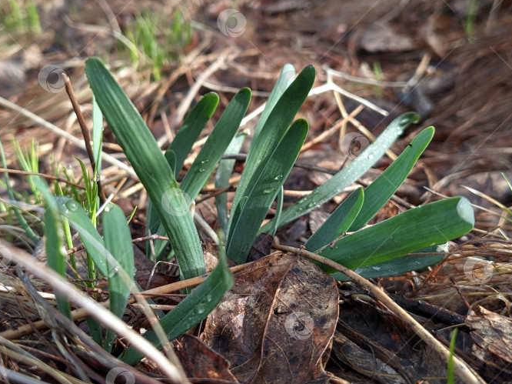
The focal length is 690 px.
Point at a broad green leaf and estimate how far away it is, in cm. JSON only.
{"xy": [147, 165], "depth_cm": 31.7}
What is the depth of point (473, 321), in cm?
33.2
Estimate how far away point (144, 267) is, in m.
0.370
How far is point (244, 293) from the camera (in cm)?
33.4
